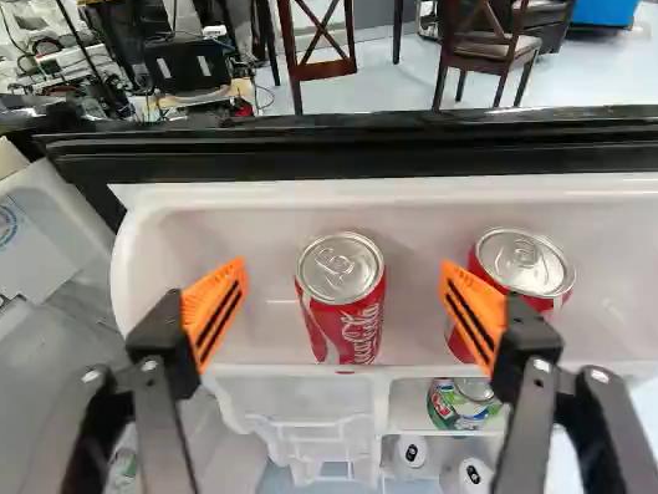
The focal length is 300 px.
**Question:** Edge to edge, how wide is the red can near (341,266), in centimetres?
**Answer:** roughly 5.1 cm

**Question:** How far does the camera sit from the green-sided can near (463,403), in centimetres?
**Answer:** The green-sided can near (463,403) sits about 29.0 cm away.

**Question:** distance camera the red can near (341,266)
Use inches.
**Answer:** About 7.2 in from the camera.

